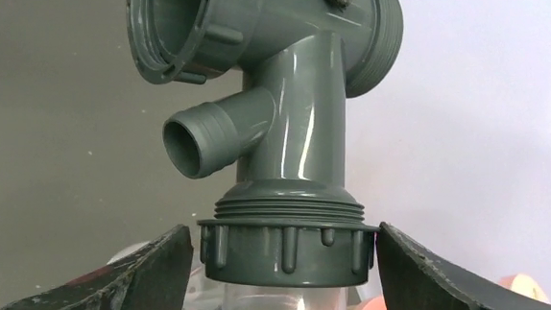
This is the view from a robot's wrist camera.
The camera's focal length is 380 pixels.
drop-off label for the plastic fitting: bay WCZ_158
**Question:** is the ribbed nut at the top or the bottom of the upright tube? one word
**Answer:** Bottom.

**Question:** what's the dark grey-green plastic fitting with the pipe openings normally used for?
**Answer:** It's normally used to connect pipes or hoses so water can flow or drain through.

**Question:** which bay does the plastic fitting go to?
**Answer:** The plastic fitting goes to bay WCZ_158.

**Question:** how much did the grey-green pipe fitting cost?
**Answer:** Can't tell from the photo.

